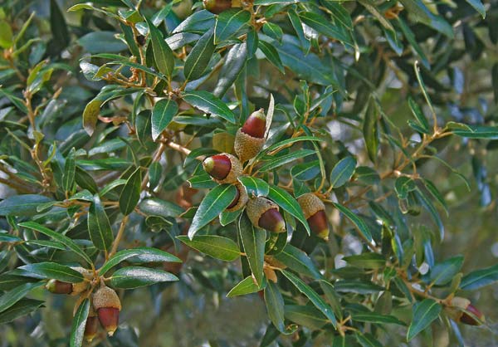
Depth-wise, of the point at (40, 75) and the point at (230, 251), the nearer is the point at (230, 251).
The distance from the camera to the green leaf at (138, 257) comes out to 60cm.
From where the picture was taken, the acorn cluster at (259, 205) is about 55cm away.
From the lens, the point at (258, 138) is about 56cm away.
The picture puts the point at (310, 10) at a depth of 63cm.
